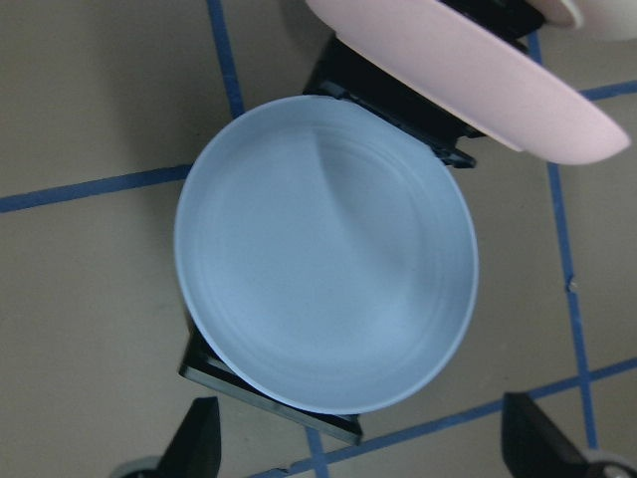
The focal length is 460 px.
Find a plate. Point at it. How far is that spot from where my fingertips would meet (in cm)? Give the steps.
Where the fingertips would meet: at (356, 406), depth ≈ 16.0 cm
Plate: at (325, 253), depth ≈ 32.5 cm
Ahead = object depth − fingertip depth = 32.5 − 16.0 = 16.5 cm
Right of the fingertips ≈ -0.9 cm
Down from the fingertips ≈ -4.9 cm
Total distance = √(ahead² + right² + down²) = √(16.5² + (-0.9)² + (-4.9)²) = 17.2 cm
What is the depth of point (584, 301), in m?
0.40
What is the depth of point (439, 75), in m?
0.18
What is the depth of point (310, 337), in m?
0.32
